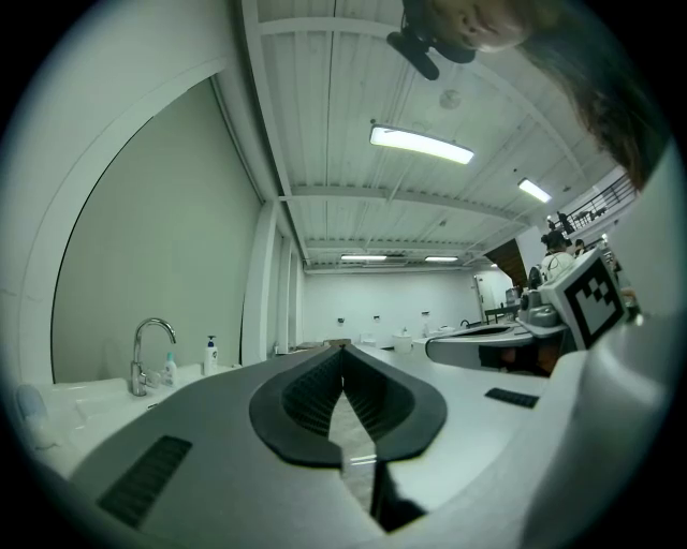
pixel (342,193) distance from viewpoint (m) = 2.0
farther one between pixel (451,273) and pixel (391,129) = pixel (451,273)
pixel (301,172) camera range (m) = 1.8
depth at pixel (479,313) (m) = 4.7
pixel (331,338) camera depth (m) = 4.2
pixel (471,268) depth from viewpoint (m) = 5.0
